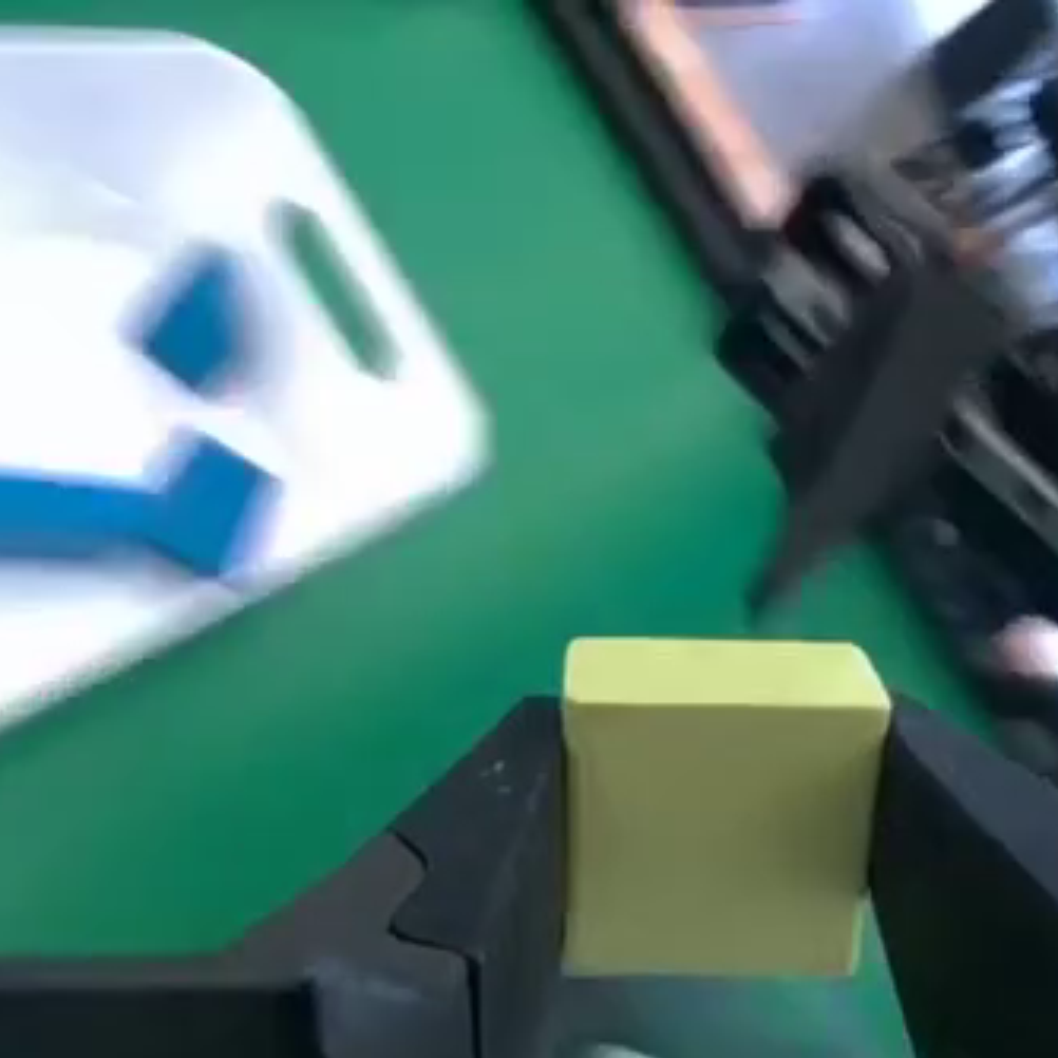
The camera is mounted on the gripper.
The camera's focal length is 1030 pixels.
(1) Scanning the photo from the right edge inward, does the small blue block at (213, 495) show up earlier than the yellow block at (720, 730)?
Solution: No
(2) In 'the yellow block at (720, 730) is ___ the camera than the small blue block at (213, 495)', which phrase, closer to or farther from, would make the sentence wrong?
Solution: Farther from
(3) If the image is covered over from the bottom upward, is the yellow block at (720, 730) hidden before the small blue block at (213, 495)?
Solution: Yes
(4) If you kept only the pixel columns with index below width / 2, would the yellow block at (720, 730) still be visible?
Solution: No
(5) If a printer prints this photo starting from its top edge, which of the yellow block at (720, 730) or the small blue block at (213, 495) gets printed first?
Solution: The small blue block
